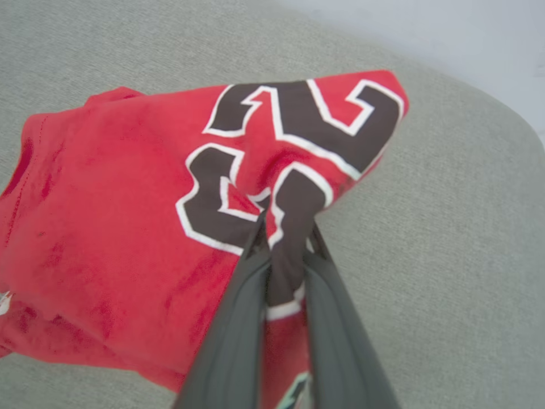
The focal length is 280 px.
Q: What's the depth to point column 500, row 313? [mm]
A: 219 millimeters
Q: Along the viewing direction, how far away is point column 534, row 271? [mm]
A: 239 millimeters
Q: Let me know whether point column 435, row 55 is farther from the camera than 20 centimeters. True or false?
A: true
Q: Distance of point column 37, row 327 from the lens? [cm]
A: 15.8 centimeters
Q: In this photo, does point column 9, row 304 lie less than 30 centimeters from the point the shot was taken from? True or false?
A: true
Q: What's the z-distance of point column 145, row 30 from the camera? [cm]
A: 25.2 centimeters
